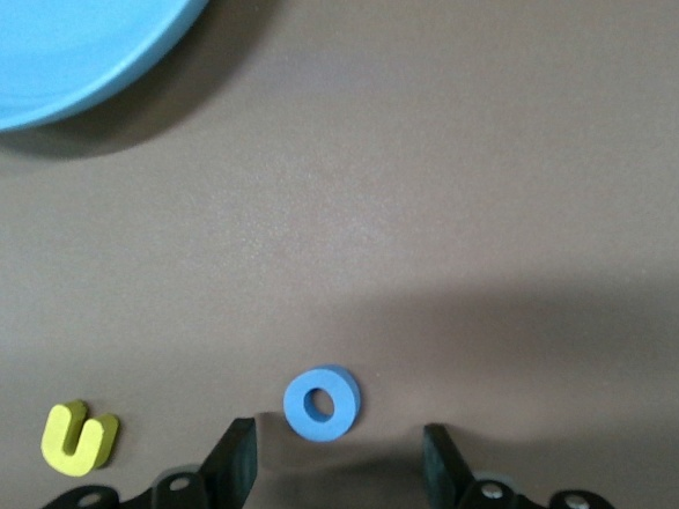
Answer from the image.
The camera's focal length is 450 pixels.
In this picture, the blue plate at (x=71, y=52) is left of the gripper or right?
left
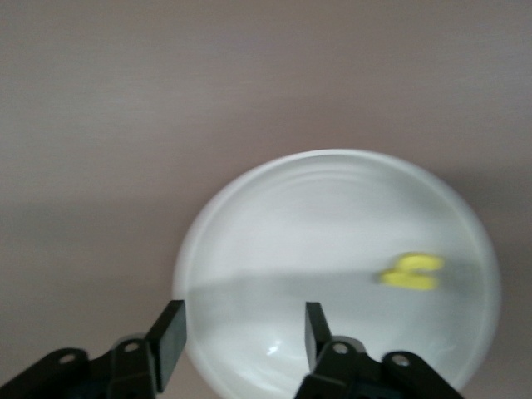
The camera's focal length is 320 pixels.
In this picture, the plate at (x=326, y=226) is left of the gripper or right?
right
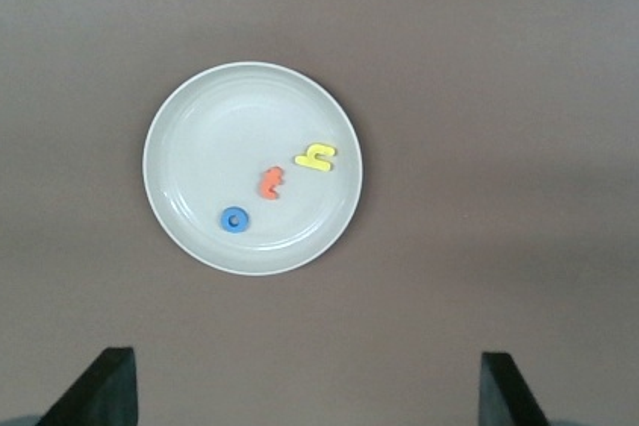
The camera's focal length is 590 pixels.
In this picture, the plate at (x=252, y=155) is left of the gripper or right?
left
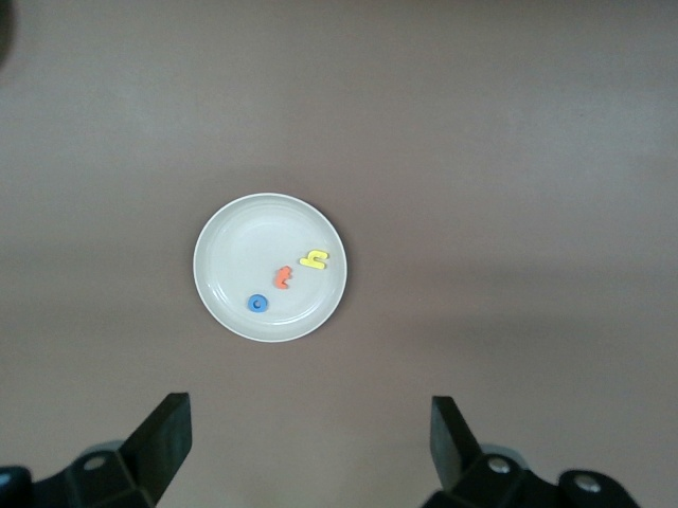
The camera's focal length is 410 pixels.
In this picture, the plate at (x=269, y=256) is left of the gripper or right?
left
